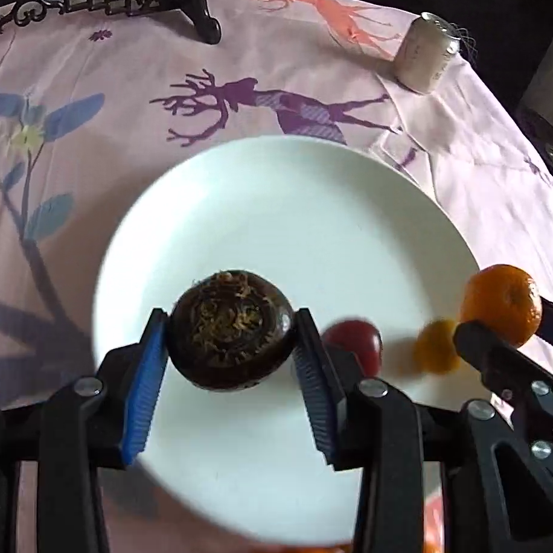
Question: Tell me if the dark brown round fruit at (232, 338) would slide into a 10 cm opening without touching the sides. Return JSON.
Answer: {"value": true}

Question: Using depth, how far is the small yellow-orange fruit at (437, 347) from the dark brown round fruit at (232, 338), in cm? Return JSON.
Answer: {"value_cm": 15.2}

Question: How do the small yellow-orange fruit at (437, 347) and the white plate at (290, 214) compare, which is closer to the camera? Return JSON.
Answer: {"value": "small yellow-orange fruit"}

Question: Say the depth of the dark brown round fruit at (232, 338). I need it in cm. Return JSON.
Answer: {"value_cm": 10.9}

